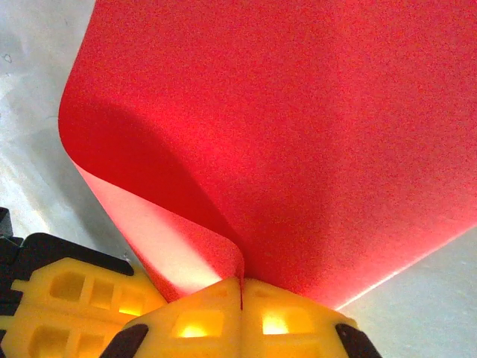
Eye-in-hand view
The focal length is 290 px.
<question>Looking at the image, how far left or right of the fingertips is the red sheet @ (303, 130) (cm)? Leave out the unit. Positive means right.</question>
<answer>+1.3</answer>
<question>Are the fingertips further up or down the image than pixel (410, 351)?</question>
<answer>up</answer>
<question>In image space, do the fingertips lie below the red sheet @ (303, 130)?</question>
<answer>yes</answer>
